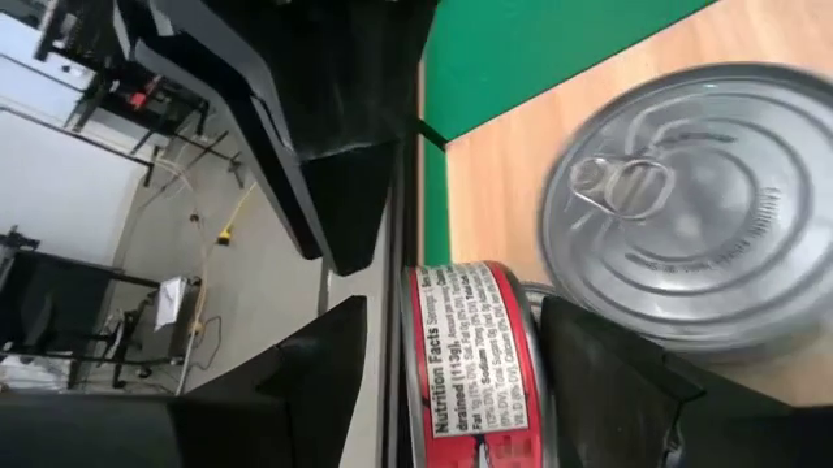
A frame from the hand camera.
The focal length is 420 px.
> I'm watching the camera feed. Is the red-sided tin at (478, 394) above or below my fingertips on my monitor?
Below
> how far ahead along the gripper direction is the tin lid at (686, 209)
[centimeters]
1.6 centimeters
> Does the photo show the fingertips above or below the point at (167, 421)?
Above
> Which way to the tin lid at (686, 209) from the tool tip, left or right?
Right
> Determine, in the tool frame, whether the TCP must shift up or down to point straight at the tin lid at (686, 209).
Up
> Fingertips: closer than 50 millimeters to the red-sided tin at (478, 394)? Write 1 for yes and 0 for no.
1
